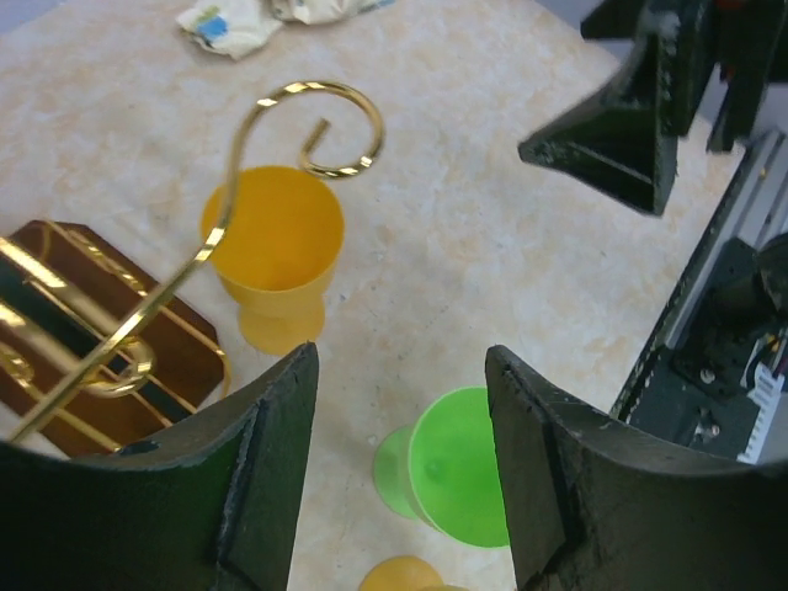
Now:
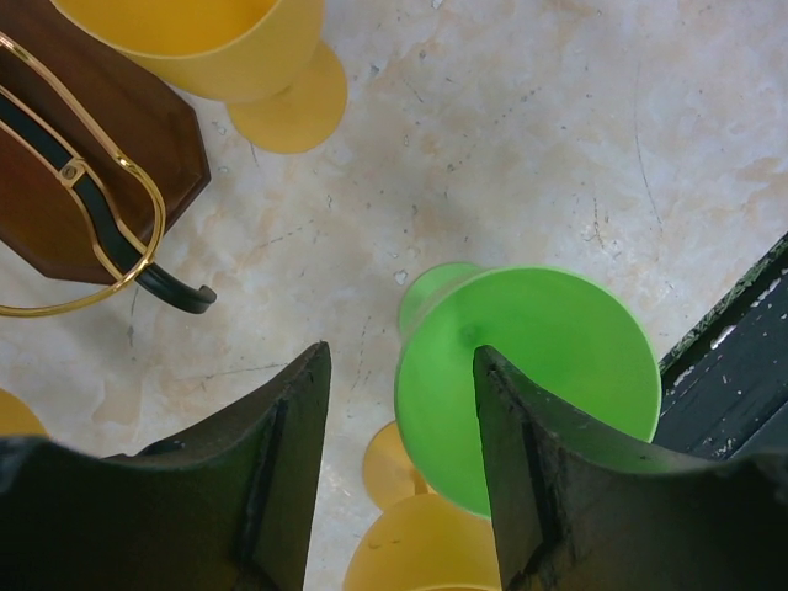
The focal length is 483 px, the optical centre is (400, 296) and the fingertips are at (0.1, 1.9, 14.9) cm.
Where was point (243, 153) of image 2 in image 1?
[250, 356]
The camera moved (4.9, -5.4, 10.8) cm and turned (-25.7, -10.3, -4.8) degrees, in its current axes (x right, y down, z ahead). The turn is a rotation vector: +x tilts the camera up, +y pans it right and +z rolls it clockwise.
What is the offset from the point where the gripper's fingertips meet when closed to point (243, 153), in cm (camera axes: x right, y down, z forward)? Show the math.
Match in image 1: (250, 356)
Lens distortion: small
Without the rotation = (250, 356) rotated by (25.7, 10.3, 4.8) degrees = (342, 125)
Shift in x = 342 − 243 = 99 px
Pixels from centre = 342 − 400 = -58 px
Depth = (focal length × move right − pixels from centre × move ahead) / shift = (483 × 4.9 − (-58) × 10.8) / 99 = (2366.7 − (-626.4)) / 99 = 2993.1 / 99 = 30.2 cm
Right of the camera = (x − centre x) × depth / focal length = (243 − 400) × 30.2 / 483 = -9.8 cm
Down from the camera = (y − centre y) × depth / focal length = (153 − 296) × 30.2 / 483 = -8.9 cm
From the fingertips = (right, down, depth) − fingertips = (-9.8, -8.9, 30.2) − (0.1, 1.9, 14.9) = (-9.9, -10.8, 15.3) cm
Between the fingers? no
